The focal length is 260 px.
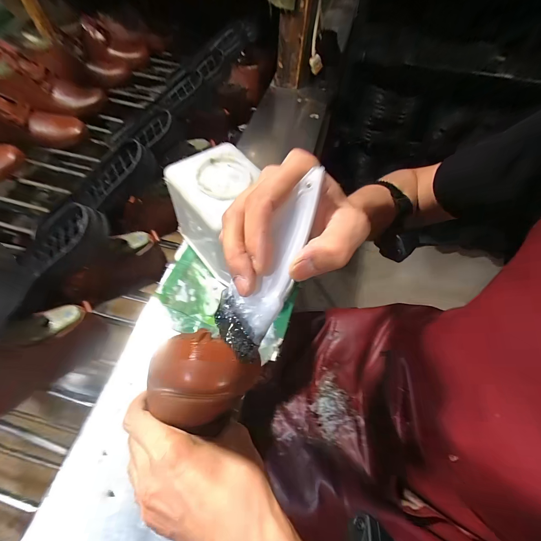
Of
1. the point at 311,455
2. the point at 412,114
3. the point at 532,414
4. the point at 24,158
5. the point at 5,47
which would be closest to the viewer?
the point at 532,414

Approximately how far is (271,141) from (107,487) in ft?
3.650

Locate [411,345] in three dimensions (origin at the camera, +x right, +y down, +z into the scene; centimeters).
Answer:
(22.2, 11.8, 40.4)

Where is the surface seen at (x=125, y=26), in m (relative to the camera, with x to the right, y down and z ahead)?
(-0.610, -1.026, 1.079)

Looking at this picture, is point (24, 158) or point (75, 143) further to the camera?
point (75, 143)

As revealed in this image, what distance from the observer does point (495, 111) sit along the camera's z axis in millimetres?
870

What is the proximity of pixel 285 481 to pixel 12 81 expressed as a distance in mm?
1193

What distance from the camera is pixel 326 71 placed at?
847mm

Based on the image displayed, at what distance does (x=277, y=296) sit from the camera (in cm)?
17.3

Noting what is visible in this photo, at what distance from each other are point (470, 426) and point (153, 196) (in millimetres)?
574

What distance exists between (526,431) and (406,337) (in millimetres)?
223

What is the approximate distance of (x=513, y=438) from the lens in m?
0.214

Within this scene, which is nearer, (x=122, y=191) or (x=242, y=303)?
(x=242, y=303)

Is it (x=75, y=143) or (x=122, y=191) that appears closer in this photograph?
(x=122, y=191)

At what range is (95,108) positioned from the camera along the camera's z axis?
860 mm

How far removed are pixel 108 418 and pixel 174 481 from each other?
25.7 centimetres

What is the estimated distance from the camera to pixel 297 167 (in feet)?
0.554

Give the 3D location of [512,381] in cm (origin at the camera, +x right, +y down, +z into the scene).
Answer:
(21.9, 10.0, 23.2)

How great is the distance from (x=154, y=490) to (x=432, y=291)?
1.251 m

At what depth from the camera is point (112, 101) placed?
34.28 inches

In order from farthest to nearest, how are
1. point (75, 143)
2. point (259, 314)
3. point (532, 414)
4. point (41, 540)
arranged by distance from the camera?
1. point (75, 143)
2. point (41, 540)
3. point (532, 414)
4. point (259, 314)

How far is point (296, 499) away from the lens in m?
0.413

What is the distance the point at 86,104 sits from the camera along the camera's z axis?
847mm
